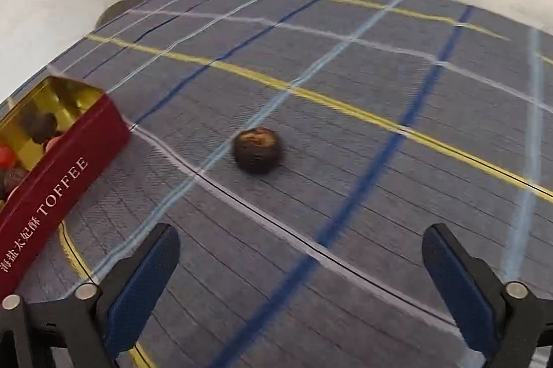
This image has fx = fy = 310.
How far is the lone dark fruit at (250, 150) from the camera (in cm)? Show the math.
Actual span ≈ 3.4 cm
Opposite edges: (231, 150), (283, 150)
Span in the image = 283 - 231 = 52 px
Distance = focal length · actual span / span in the image = 310 · 3.4 / 52 = 20.3 cm
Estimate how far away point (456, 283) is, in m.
0.079
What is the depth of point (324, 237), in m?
0.165
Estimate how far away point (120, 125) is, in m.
0.232
